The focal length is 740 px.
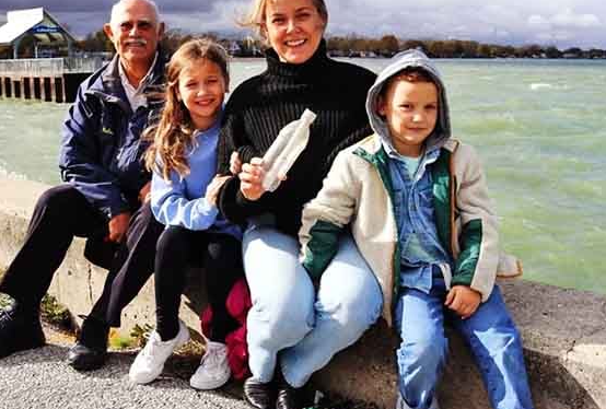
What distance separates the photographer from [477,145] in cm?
1775

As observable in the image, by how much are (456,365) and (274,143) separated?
3.13 ft

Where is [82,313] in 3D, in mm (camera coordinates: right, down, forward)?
(-1071, 529, 3587)

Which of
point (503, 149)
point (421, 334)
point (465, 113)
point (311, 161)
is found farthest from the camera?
point (465, 113)

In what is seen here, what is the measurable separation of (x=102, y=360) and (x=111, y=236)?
514 mm

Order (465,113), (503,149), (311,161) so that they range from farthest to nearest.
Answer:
(465,113) > (503,149) > (311,161)

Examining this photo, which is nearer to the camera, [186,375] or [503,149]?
[186,375]

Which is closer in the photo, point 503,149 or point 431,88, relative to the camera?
point 431,88

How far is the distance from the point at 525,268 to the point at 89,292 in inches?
240

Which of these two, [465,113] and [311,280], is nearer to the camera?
[311,280]

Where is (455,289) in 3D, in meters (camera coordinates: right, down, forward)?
(0.48, 0.26, 2.33)

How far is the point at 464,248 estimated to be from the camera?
2423 millimetres

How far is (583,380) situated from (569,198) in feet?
34.6

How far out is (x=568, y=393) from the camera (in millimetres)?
2208

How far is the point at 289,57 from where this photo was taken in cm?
278

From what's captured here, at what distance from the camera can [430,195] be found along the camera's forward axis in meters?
2.49

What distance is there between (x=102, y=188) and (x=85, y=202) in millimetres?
97

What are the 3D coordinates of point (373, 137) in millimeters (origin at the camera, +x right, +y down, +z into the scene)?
(248, -237, 2618)

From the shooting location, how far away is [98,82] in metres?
3.22

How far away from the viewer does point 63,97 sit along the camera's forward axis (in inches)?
1512

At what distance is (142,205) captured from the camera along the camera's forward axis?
10.1 feet

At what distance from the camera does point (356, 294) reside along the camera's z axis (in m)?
2.40

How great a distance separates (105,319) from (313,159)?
1.05 metres
